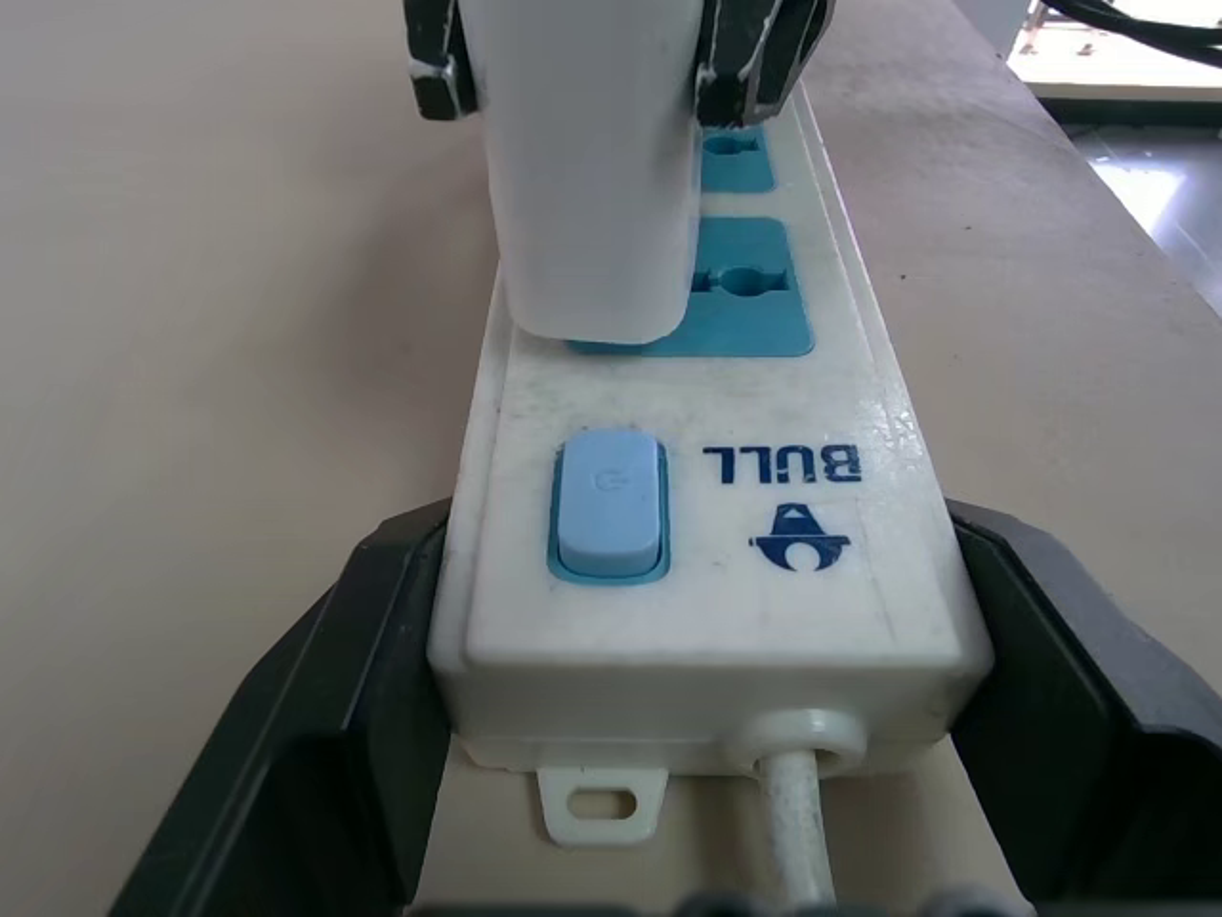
**Question:** To tow the blue switch over to the power strip, which way should the robot drag it, left or right?
**Answer:** right

**Question:** If a cloth were dragged sideways across the view toward the left, which would be the final one it met, the blue switch or the power strip?
**Answer:** the blue switch

